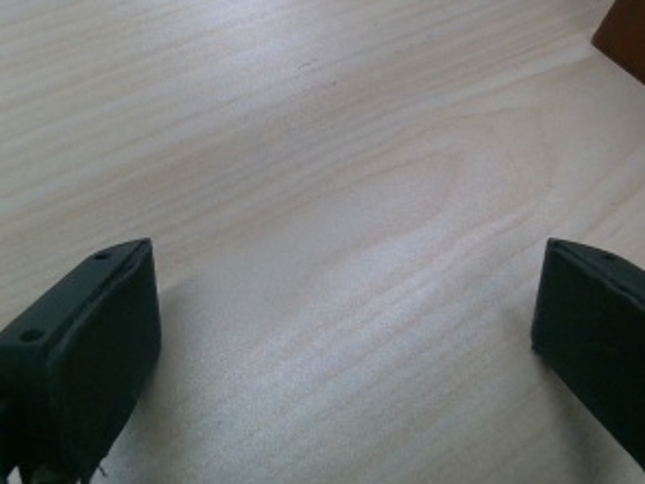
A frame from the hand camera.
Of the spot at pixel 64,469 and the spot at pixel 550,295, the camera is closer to the spot at pixel 64,469.
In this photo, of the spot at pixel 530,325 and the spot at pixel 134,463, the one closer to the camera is the spot at pixel 134,463.
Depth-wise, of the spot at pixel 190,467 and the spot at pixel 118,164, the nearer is the spot at pixel 190,467.
